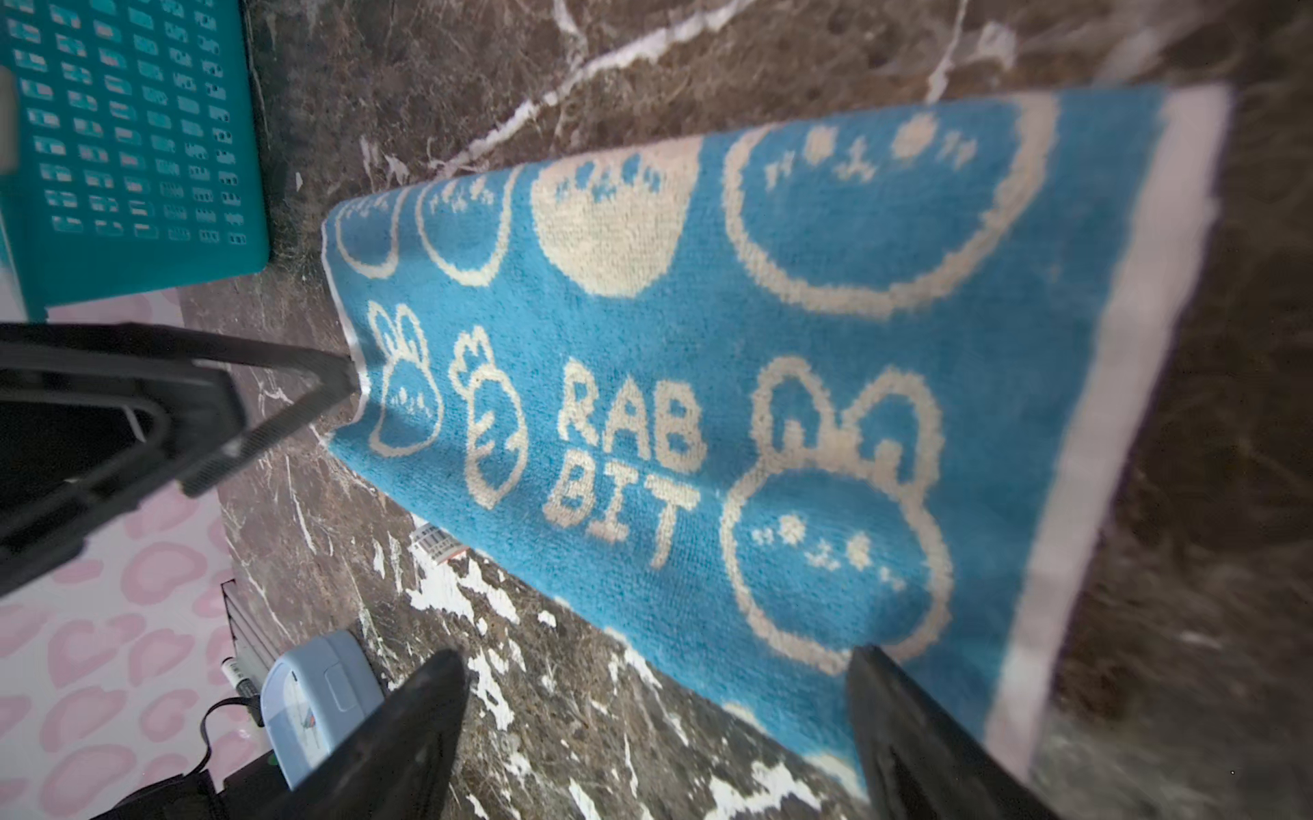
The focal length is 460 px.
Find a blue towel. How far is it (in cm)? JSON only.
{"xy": [759, 377], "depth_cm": 10.0}
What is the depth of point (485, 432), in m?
0.17
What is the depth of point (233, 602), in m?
0.59
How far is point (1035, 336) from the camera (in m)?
0.07
